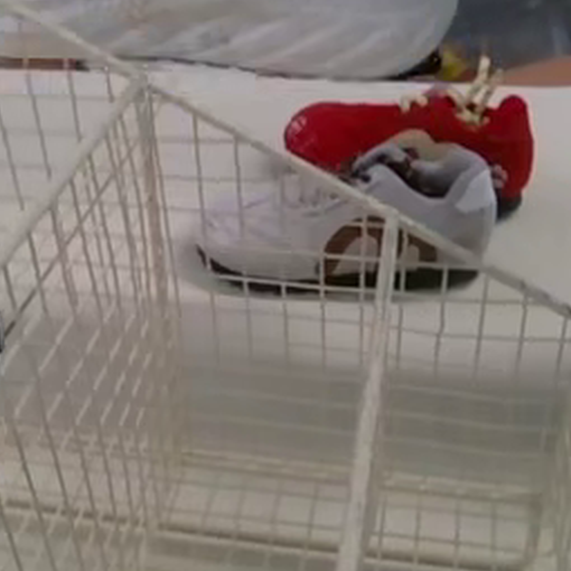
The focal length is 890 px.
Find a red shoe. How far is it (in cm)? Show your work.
Position in the image: (325, 133)
Endpoints: (310, 105), (531, 160)
Size in the image = sqrt((531 - 310)^2 + (160 - 105)^2) = 228 px
Real size ≈ 14.6 cm
Distance from the camera = focal length * real size / size in the image = 890 * 14.6 / 228 = 57.0 cm
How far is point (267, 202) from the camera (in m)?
0.484
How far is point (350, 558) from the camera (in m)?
0.164
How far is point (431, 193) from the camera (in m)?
0.480
